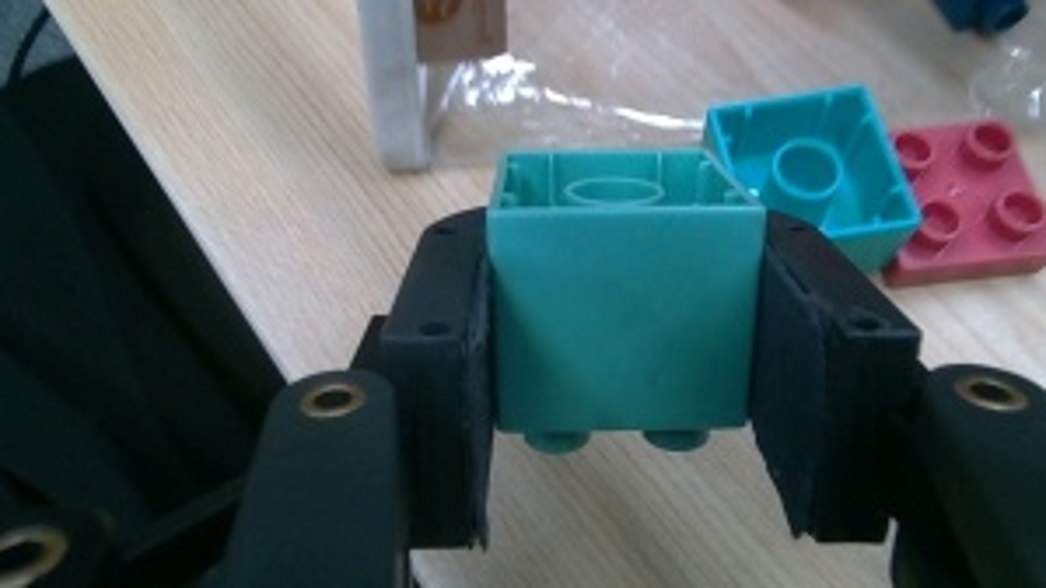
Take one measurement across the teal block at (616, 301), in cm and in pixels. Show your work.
True span ≈ 2.9 cm
Edges: (495, 301), (753, 301)
Apparent span = 753 - 495 = 258 px
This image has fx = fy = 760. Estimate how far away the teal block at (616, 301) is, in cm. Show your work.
Distance from the camera = focal length · true span / apparent span = 760 · 2.9 / 258 = 8.5 cm
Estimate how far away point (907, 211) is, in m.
0.134
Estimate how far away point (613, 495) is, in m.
0.137
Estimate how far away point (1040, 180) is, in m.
0.162
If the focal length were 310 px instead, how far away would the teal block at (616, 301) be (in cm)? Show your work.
Distance from the camera = focal length · true span / apparent span = 310 · 2.9 / 258 = 3.5 cm
